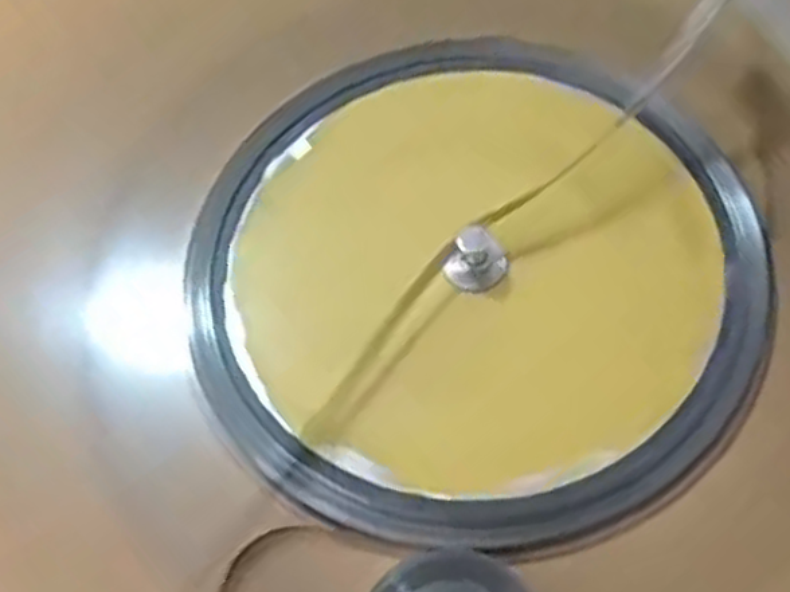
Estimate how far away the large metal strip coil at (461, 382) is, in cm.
57.0
